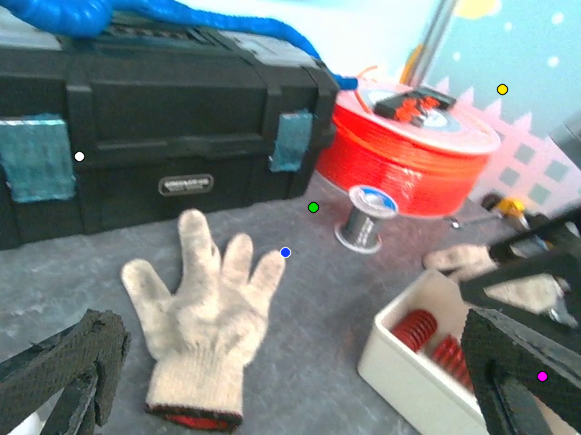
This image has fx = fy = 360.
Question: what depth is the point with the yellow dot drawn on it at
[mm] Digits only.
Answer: 653

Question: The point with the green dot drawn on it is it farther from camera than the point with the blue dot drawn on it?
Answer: Yep.

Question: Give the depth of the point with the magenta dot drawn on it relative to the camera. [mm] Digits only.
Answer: 66

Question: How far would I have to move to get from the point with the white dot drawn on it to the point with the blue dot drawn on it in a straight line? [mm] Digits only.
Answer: 238

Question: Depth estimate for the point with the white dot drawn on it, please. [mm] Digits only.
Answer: 309

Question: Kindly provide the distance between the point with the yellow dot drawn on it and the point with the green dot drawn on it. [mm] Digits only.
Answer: 442

